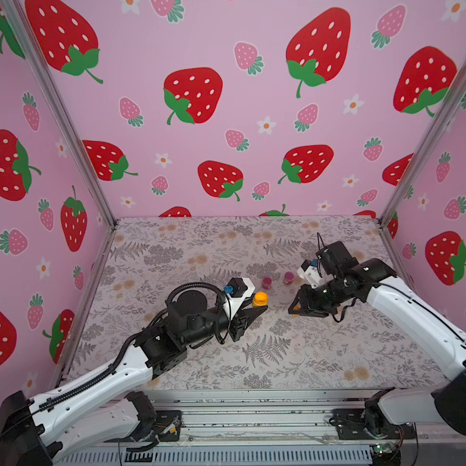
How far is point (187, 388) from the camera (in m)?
0.818
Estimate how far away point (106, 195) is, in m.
1.164
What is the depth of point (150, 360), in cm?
51.6
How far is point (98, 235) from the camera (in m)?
1.219
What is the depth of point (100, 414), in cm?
57.3
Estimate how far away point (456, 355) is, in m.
0.429
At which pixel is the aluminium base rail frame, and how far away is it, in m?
(293, 429), 0.755 m
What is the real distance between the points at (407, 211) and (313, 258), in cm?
43.2
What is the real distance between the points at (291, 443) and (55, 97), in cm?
116.5
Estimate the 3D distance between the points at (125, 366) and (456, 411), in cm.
53.1
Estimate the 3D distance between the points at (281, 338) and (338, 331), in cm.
19.1
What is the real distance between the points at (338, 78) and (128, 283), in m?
0.958
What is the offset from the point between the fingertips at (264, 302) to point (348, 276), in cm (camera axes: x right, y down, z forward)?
15.6, -6.9, -9.8
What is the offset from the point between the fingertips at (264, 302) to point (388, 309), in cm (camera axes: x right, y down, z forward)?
21.0, -1.5, -14.6
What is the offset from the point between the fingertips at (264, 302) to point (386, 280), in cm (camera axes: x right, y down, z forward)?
21.6, -6.4, -12.9
